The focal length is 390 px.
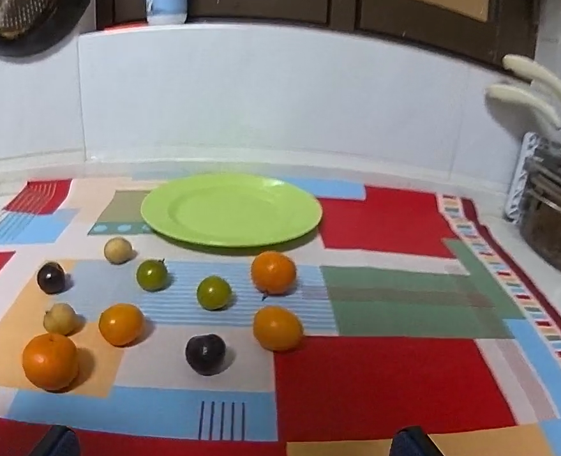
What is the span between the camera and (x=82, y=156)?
0.56 meters

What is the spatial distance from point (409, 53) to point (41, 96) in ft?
1.82

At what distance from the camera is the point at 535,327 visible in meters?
0.35

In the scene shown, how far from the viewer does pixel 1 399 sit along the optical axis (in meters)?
0.20

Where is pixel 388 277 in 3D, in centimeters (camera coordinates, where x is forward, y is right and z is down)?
(40.0, 11.4, 4.8)

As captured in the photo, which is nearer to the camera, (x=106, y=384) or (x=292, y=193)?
(x=106, y=384)

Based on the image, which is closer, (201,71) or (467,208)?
(201,71)

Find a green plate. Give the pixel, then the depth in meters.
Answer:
(231,209), 0.504 meters

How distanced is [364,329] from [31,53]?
0.59 m

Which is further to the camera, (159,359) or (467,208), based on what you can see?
(467,208)

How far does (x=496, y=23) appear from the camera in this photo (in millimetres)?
568

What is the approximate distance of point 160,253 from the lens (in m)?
0.40

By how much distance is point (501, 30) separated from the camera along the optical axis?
57.1 centimetres

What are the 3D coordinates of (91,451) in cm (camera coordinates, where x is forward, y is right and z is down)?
(18.4, -11.1, 12.8)

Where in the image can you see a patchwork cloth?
(390, 377)

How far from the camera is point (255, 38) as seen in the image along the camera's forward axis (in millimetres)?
515

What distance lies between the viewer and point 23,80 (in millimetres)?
494

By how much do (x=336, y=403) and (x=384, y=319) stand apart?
112mm

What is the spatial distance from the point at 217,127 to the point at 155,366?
401 mm
